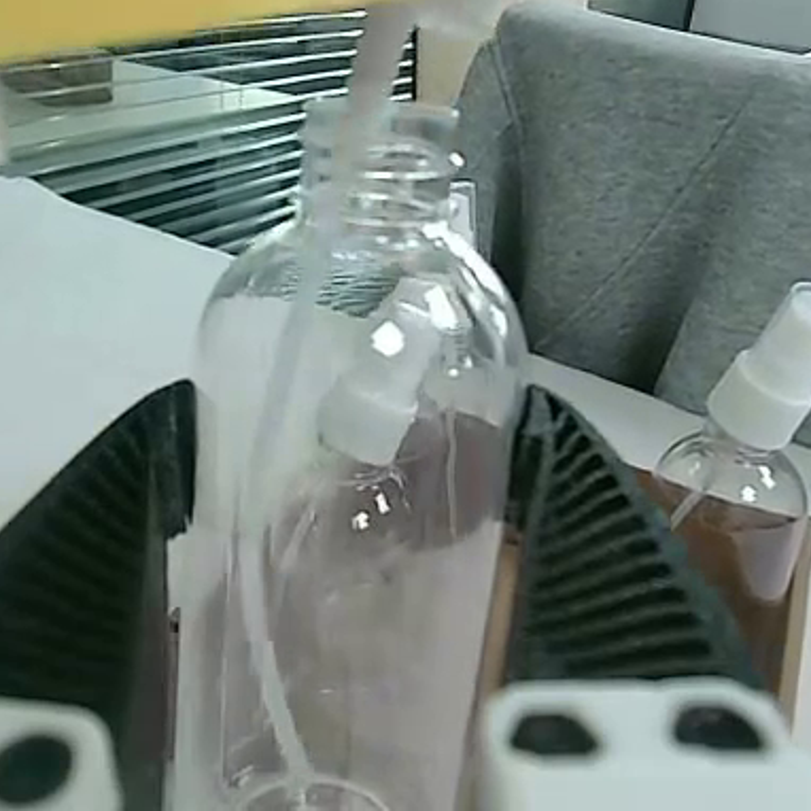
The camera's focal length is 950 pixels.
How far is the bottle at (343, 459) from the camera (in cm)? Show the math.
Real size ~ 4.1 cm
Endpoints: (198, 448), (507, 473)
Apparent size = sqrt((507 - 198)**2 + (473 - 448)**2) = 310 px
Distance from the camera = focal length * real size / apparent size = 950 * 4.1 / 310 = 12.6 cm
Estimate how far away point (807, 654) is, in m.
0.34
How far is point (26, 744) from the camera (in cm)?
7.3
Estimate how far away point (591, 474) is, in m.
0.11
